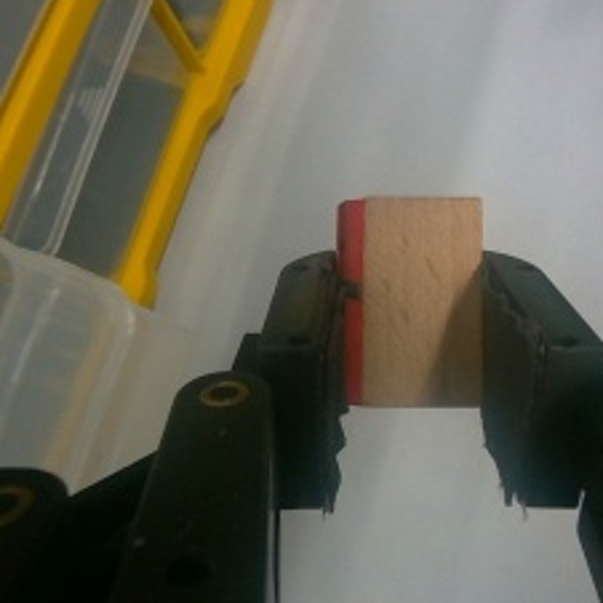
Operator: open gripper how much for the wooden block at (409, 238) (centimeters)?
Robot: My estimate is 1.8 centimeters.
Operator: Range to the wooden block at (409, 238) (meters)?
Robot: Roughly 0.086 meters.
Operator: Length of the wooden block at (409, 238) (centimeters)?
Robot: I make the wooden block at (409, 238) about 3.1 centimeters.
